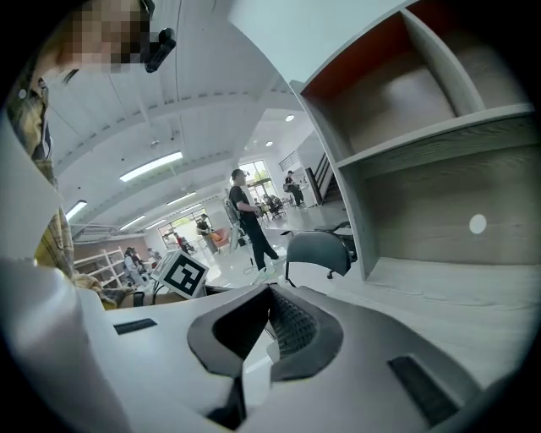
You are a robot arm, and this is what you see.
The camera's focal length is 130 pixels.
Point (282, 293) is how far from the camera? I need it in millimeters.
The distance from the camera to point (282, 293) is 90 mm.
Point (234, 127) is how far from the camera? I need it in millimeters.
The distance from the camera to point (234, 127) is 2287 mm.
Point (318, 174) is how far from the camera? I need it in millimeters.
The distance from the camera to point (318, 174) is 3859 mm.
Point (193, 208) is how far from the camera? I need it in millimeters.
The distance from the camera to point (193, 208) is 4090 mm.
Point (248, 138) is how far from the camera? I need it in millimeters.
The distance from the camera to point (248, 138) is 2716 mm.
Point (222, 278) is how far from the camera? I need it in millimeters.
The distance from the camera to point (222, 278) is 2328 mm.
